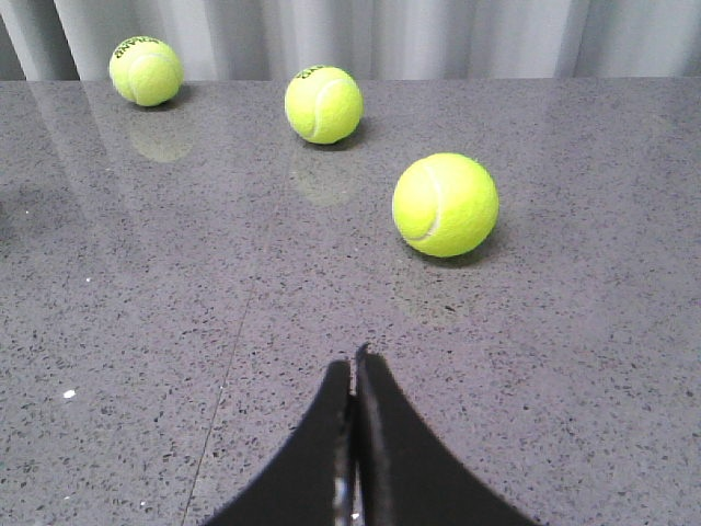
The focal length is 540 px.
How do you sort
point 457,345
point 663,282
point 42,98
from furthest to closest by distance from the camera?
1. point 42,98
2. point 663,282
3. point 457,345

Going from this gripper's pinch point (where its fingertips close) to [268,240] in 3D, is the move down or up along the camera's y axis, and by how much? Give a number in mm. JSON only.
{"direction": "up", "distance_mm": 39}

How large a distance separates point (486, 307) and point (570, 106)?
0.312 metres

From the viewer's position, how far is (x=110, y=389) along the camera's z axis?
28.4 centimetres

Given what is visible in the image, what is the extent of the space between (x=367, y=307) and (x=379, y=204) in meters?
0.112

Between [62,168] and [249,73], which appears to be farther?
[249,73]

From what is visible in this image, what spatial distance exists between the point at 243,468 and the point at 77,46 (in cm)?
55.4

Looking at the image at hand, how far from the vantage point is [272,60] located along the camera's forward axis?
2.052ft

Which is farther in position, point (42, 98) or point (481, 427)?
point (42, 98)

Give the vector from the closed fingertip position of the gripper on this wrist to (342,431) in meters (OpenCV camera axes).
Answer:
(-0.004, -0.004, -0.033)

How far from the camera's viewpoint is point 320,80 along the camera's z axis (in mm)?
452

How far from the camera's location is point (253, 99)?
57.4 cm

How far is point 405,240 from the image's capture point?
354mm

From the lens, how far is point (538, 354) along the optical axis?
0.295m

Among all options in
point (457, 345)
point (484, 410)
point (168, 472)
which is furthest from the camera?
point (457, 345)

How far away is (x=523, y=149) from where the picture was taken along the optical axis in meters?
0.475

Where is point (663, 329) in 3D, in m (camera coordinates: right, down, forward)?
(0.179, 0.045, 0.308)

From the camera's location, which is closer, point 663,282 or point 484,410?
point 484,410

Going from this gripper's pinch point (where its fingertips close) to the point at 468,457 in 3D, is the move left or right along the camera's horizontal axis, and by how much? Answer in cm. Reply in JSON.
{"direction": "right", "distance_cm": 5.3}

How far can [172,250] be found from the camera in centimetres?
37.3

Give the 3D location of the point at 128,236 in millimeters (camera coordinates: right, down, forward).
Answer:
(-156, -10, 389)

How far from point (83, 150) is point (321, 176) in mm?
223

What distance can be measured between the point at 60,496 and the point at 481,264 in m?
0.262

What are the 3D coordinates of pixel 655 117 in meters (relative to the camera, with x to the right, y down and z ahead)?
(0.292, -0.125, 0.516)

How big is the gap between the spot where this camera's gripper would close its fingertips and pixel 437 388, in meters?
0.172

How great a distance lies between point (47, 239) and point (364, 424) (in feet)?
1.218

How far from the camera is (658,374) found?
0.283 metres
